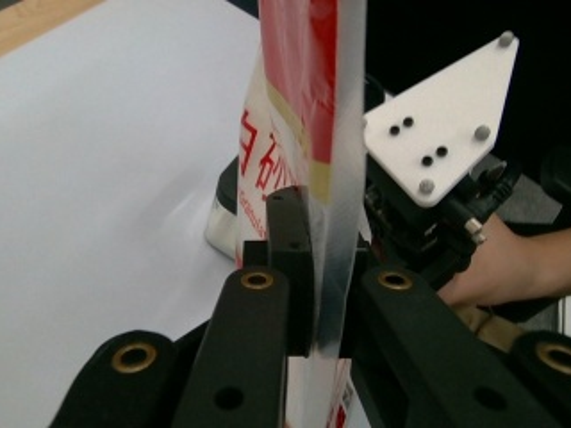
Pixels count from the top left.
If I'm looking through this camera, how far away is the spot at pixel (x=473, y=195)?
I'd estimate 0.172 metres.
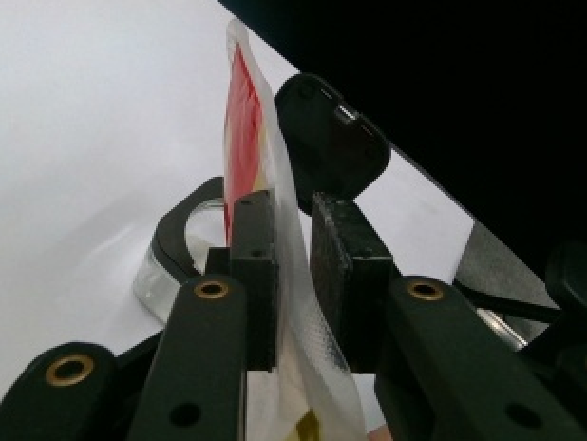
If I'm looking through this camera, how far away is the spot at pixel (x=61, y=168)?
I'd estimate 0.295 metres.
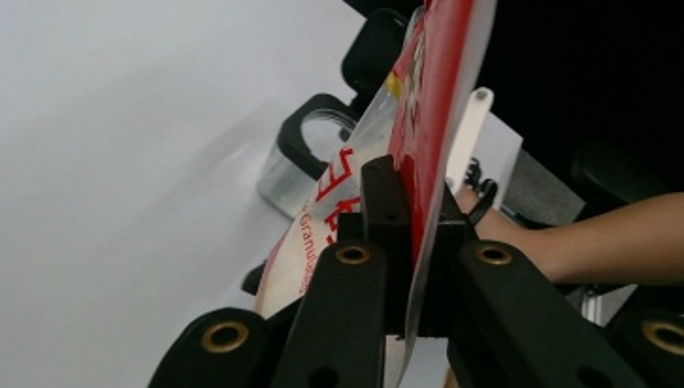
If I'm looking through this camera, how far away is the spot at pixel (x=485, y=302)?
I'd estimate 0.063 metres.
